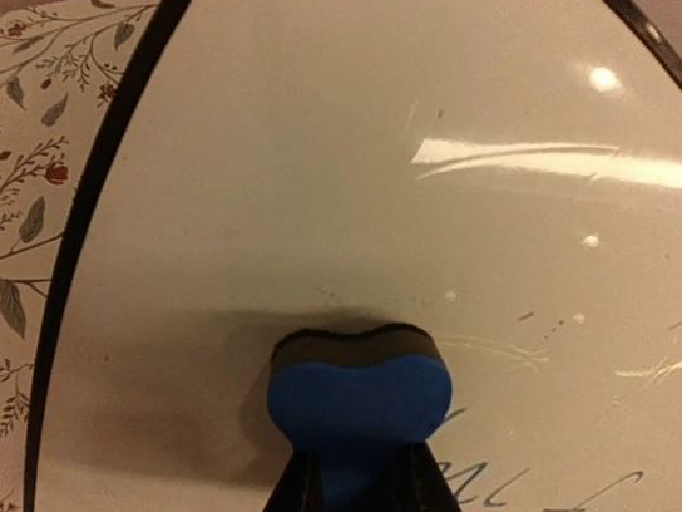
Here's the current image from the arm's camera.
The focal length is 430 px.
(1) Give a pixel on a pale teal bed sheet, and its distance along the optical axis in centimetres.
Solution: I don't see a pale teal bed sheet.
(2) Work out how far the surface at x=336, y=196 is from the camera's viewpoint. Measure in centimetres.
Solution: 8.3 cm
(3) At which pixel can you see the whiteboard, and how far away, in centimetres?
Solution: x=376, y=158, 8.1 cm
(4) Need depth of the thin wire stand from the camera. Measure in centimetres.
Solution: The camera can't see the thin wire stand from here.
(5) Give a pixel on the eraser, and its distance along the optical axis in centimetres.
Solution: x=357, y=399, 8.1 cm
